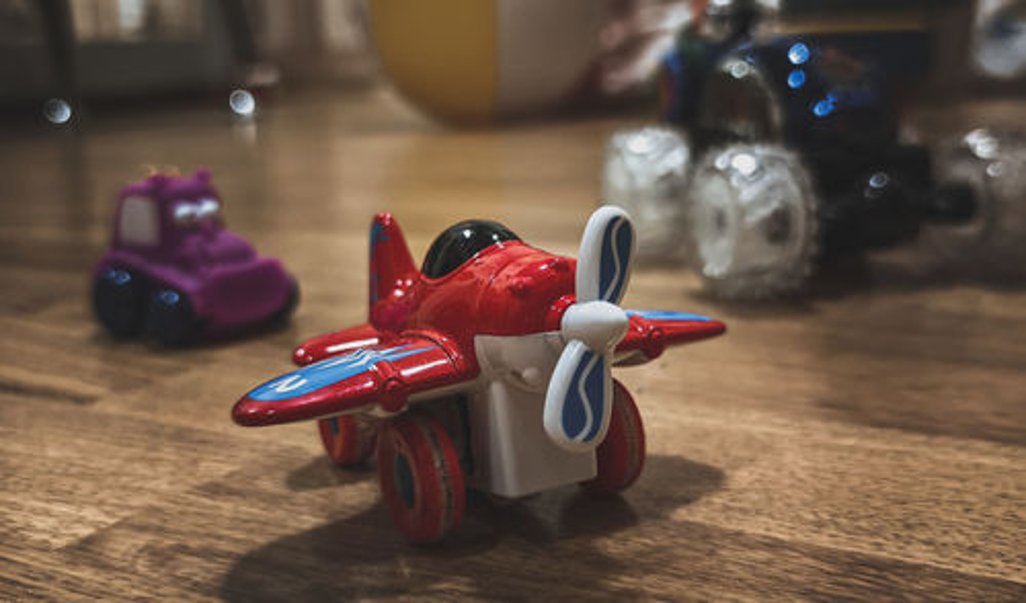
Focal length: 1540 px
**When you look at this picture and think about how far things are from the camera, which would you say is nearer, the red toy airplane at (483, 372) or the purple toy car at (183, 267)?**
the red toy airplane

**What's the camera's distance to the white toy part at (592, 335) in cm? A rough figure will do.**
around 26 cm

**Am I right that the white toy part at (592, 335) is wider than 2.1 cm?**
no

